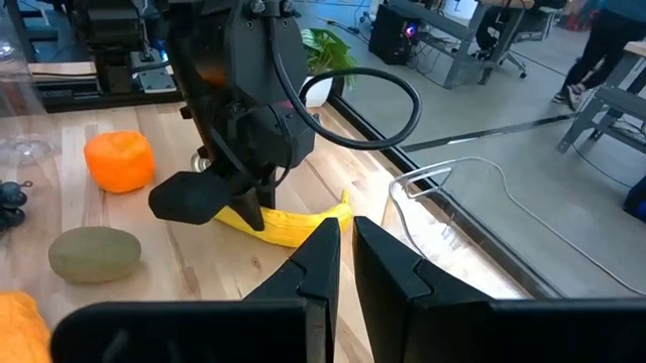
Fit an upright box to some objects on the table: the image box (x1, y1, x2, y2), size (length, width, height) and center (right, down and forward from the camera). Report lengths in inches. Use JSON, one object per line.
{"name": "green kiwi", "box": [48, 227, 141, 282], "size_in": [2.7, 1.5, 1.7], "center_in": [-8.1, 2.9, 11.8]}

